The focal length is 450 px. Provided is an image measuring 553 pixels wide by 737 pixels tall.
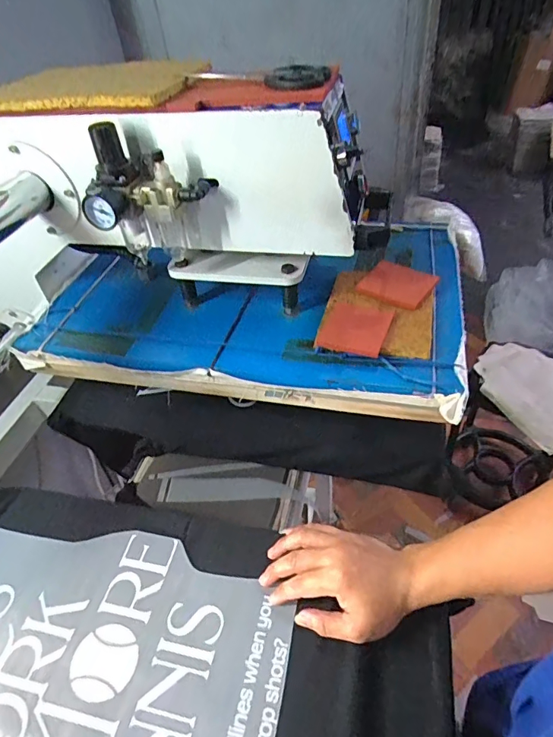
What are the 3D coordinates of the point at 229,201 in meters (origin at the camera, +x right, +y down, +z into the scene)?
(-0.056, -0.198, 0.530)

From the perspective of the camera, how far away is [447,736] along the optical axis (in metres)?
0.396

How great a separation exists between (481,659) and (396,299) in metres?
1.118

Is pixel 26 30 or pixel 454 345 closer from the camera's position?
pixel 454 345

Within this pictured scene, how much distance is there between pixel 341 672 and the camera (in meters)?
0.421

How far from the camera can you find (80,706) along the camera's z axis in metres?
0.415

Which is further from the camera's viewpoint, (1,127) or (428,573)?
(1,127)

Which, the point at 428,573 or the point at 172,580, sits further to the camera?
the point at 172,580

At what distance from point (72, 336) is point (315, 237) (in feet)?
1.209

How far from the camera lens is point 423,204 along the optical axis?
1.427 m

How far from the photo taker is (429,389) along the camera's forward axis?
50.3 cm

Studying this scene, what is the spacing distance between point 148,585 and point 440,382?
0.395 meters

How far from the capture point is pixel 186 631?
1.493 feet

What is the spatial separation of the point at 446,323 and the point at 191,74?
437mm

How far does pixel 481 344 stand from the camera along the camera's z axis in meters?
1.921

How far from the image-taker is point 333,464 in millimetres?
677

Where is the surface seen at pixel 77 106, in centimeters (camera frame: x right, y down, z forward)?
(-21.8, -28.6, 48.8)

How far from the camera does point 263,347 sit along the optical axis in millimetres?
575

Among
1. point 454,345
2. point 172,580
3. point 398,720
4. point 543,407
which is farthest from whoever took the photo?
point 543,407

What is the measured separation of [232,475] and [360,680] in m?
0.337

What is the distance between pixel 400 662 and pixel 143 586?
0.275 meters

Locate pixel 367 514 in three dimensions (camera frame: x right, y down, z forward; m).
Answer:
(0.297, 0.478, 1.459)

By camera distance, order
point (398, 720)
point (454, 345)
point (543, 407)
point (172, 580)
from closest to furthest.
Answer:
point (398, 720), point (172, 580), point (454, 345), point (543, 407)
